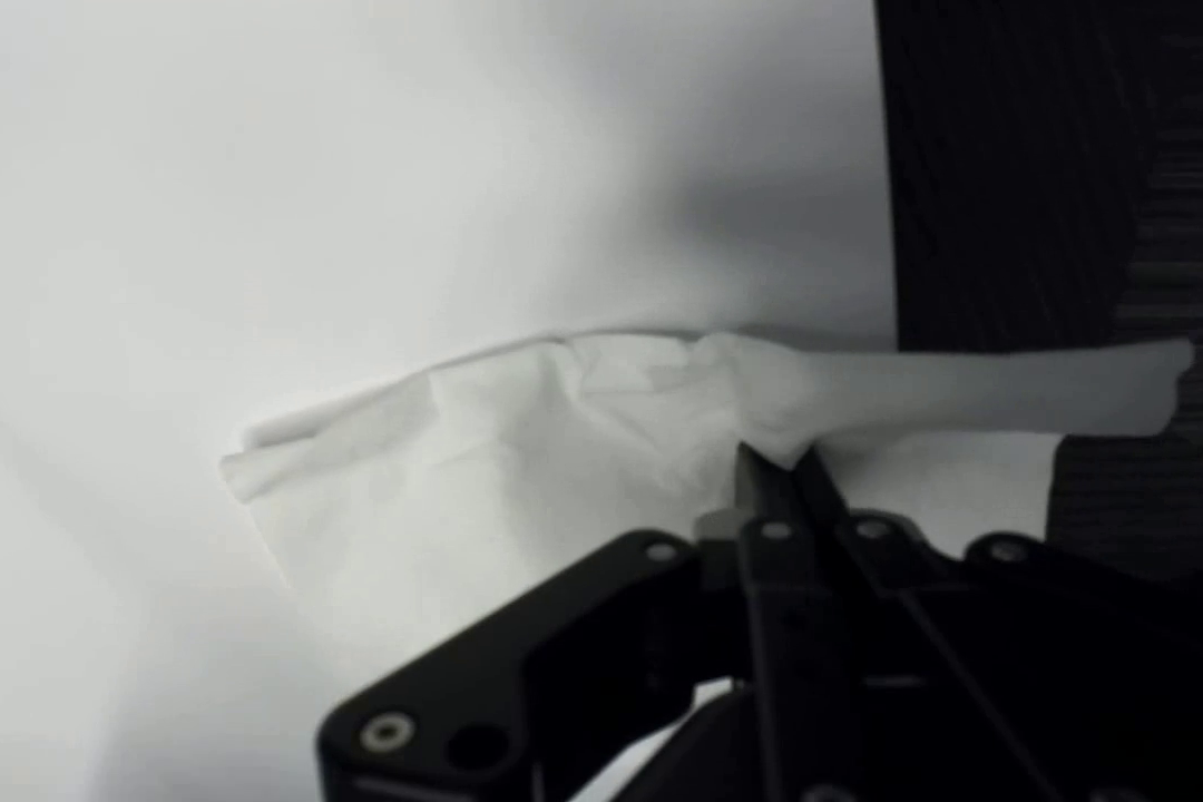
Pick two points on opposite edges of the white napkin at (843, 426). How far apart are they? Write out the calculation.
True size ~ 19.1 cm
Endpoints: (272, 552), (1189, 351)
Size in the image = sqrt((1189 - 272)**2 + (552 - 351)**2) = 939 px
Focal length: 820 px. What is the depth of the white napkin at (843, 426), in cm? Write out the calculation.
Depth = focal length * true size / size in the image = 820 * 19.1 / 939 = 16.7 cm
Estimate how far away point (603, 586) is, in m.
0.111
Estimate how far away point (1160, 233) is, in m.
0.956
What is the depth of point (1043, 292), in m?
0.984
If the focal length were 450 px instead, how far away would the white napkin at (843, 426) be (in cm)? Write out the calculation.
Depth = focal length * true size / size in the image = 450 * 19.1 / 939 = 9.2 cm
